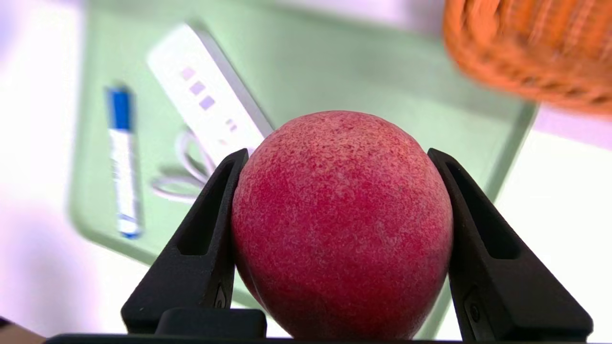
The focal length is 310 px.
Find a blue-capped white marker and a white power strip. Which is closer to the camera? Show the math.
Blue-capped white marker: at (120, 128), depth ~ 29.2 cm
White power strip: at (207, 92), depth ~ 24.7 cm
Depths: 24.7 < 29.2
Answer: white power strip
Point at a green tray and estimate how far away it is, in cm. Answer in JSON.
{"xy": [317, 62], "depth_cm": 25.5}
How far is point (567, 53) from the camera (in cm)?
20.3
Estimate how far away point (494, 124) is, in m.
0.233
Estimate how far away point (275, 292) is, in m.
0.080
